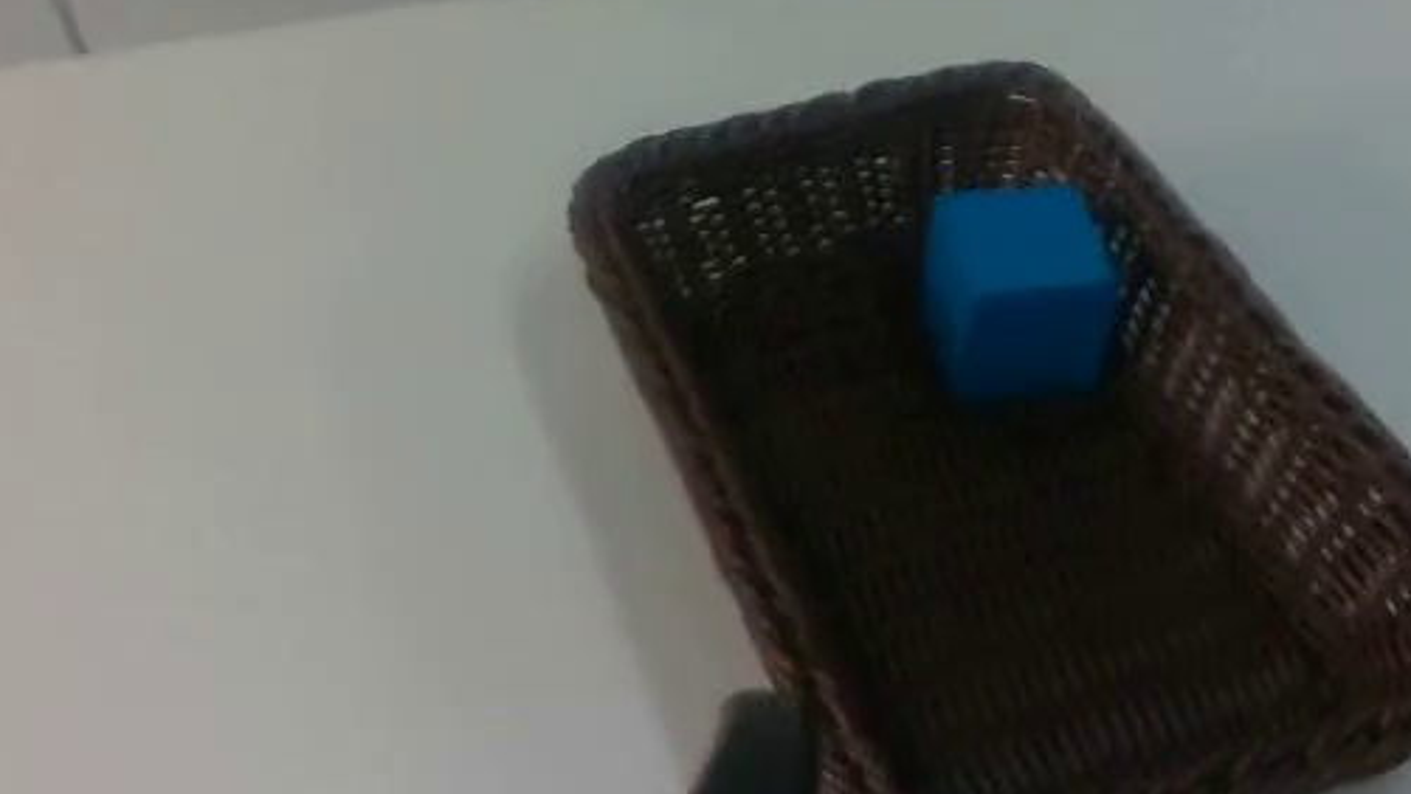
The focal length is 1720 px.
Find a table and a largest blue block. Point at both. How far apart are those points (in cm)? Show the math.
Table: at (249, 468), depth ≈ 57.7 cm
Largest blue block: at (1015, 285), depth ≈ 54.2 cm
Offset across the image ≈ 25.7 cm
Depth offset = 57.7 - 54.2 = 3.5 cm
Distance = √(offset across the image² + depth offset²) = √(25.7² + 3.5²) = 25.9 cm
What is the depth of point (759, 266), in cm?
61.4
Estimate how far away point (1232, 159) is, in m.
0.692
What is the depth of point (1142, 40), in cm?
75.4
